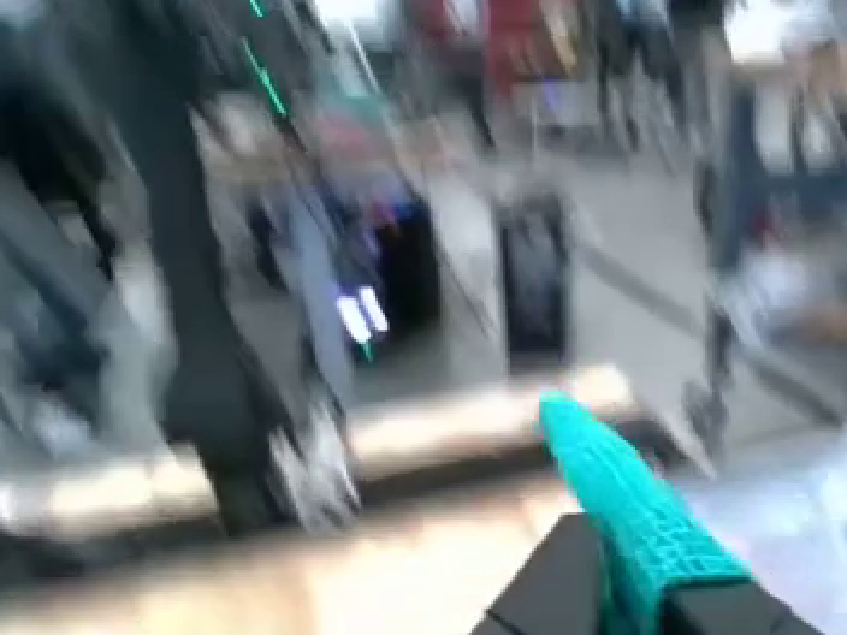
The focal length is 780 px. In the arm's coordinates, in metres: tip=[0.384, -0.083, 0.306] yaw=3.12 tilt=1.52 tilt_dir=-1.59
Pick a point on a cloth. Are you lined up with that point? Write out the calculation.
Cloth: at (665, 552)
Where the gripper would land, going straight down: (610, 558)
Offset right in the image ≈ 0.005 m
Offset up in the image ≈ -0.017 m
Image right, in the arm's axes = (cos(yaw), sin(yaw)) = (cos(3.12), sin(3.12)) = (-1.000, 0.022)
Image up, in the arm's axes = (-sin(yaw), cos(yaw)) = (-0.022, -1.000)
Move = offset right * image right + offset up * image up = 0.005 * (-1.000, 0.022) + (-0.017) * (-0.022, -1.000) = (-0.005, 0.017) m
New position = tip + move = (0.384, -0.083) + (-0.005, 0.017) = (0.379, -0.066) m
Distance to move = sqrt((-0.005)^2 + 0.017^2) = 0.018 m
Lined up (within 0.02 m)? 0.018 < 0.02, so yes
